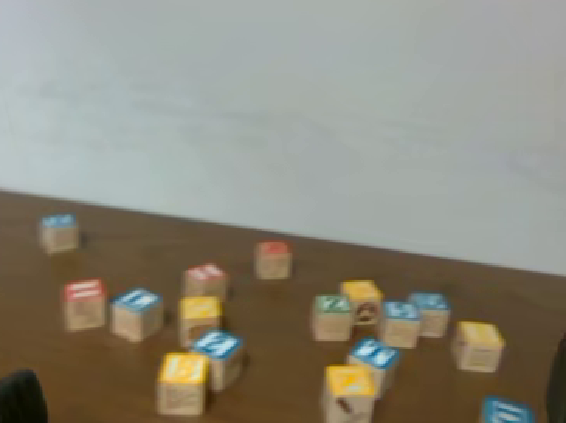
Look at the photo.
To fit around the skewed yellow cube at <183, 371>, the fingers should spread 3.1 cm.
The skewed yellow cube at <183, 371> lies at roughly 34.6 cm from the camera.
